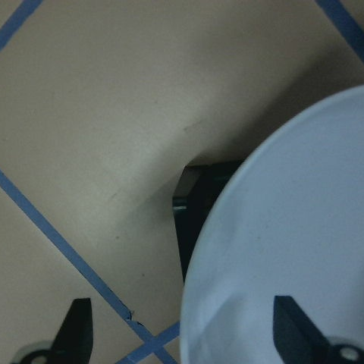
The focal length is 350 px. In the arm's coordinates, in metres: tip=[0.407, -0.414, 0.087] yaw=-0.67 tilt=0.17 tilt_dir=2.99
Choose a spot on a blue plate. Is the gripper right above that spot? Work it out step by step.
Blue plate: pixel (304, 228)
Spot straight below the gripper: (181, 309)
Offset right in the image ≈ 0.062 m
Offset up in the image ≈ 0.026 m
Image right, in the arm's axes = (cos(yaw), sin(yaw)) = (cos(-0.67), sin(-0.67)) = (0.784, -0.621)
Image up, in the arm's axes = (-sin(yaw), cos(yaw)) = (0.621, 0.784)
Move = offset right × image right + offset up × image up = 0.062 × (0.784, -0.621) + 0.026 × (0.621, 0.784) = (0.065, -0.018) m
New position = tip + move = (0.407, -0.414) + (0.065, -0.018) = (0.472, -0.432) m
Length of the move = √(0.065² + (-0.018)²) = 0.067 m
Lined up (within 0.02 m)? 0.067 ≥ 0.02, so no
